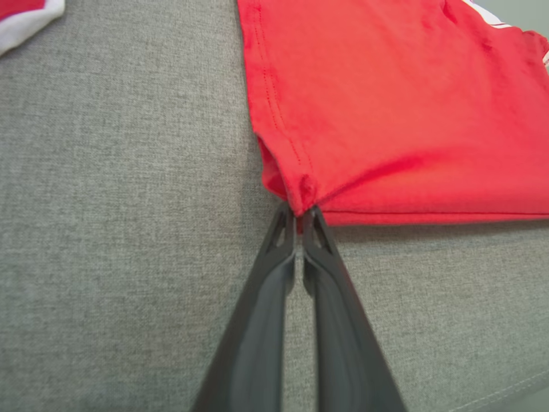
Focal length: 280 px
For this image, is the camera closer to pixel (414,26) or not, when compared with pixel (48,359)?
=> no
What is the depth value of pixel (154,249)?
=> It's 0.110 metres away.
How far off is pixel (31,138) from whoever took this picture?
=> Somewhere near 0.111 metres.
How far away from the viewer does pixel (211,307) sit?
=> Roughly 0.111 metres.
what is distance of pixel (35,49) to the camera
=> Depth: 0.124 metres.
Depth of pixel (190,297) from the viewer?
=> Approximately 0.109 metres.
